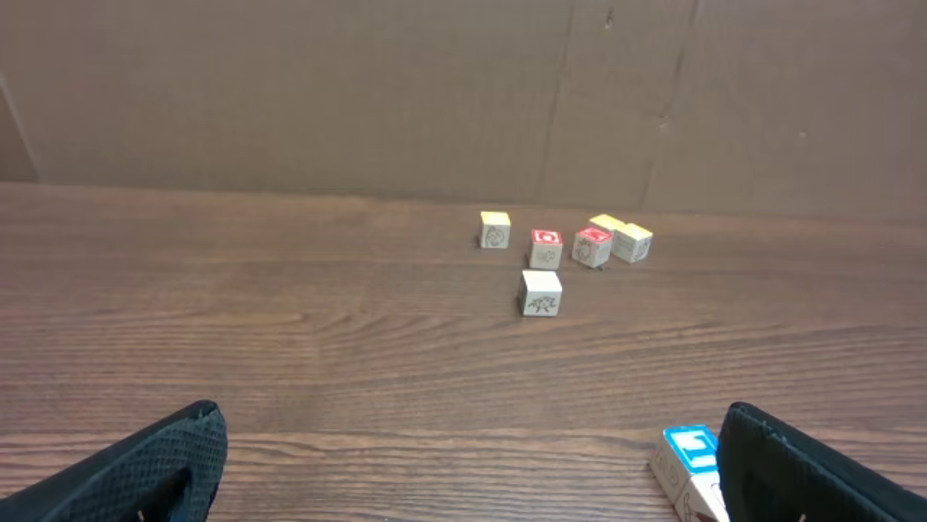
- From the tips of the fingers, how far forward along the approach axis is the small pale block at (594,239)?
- 37.8 centimeters.
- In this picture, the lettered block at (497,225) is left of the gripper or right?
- Right.
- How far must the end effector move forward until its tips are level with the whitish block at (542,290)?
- 27.5 centimeters.
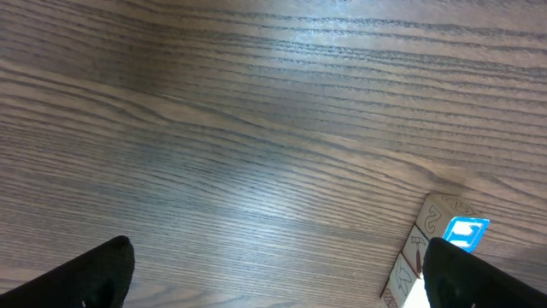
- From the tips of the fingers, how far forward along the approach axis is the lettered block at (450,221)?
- 8.1 centimeters.
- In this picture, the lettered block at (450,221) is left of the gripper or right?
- Right.
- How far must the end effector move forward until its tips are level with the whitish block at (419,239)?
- 9.8 centimeters.
